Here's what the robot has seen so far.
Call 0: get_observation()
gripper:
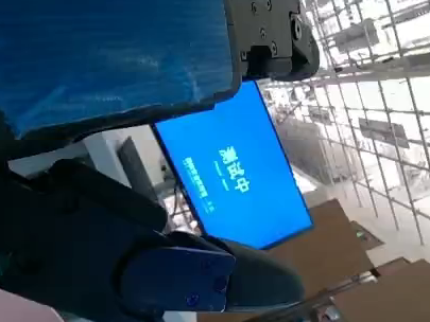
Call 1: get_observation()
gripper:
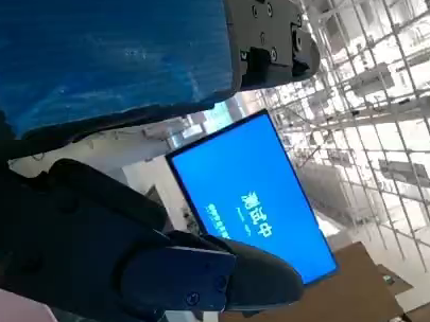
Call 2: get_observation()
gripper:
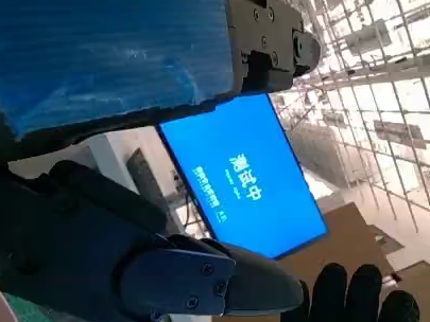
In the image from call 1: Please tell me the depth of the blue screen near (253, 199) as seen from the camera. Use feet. 4 feet
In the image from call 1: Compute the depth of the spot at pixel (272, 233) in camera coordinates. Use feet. 4 feet
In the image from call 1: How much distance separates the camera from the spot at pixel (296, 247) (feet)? 4 feet
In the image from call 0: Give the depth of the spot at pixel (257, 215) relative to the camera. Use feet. 4 feet
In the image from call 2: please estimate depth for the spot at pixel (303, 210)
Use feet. 4 feet
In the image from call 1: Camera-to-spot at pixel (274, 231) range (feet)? 4 feet
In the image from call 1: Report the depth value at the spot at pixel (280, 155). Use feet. 4 feet
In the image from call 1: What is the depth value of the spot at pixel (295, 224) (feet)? 4 feet
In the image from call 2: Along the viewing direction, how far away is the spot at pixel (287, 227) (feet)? 4 feet
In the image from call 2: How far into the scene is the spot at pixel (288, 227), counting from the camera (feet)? 4 feet
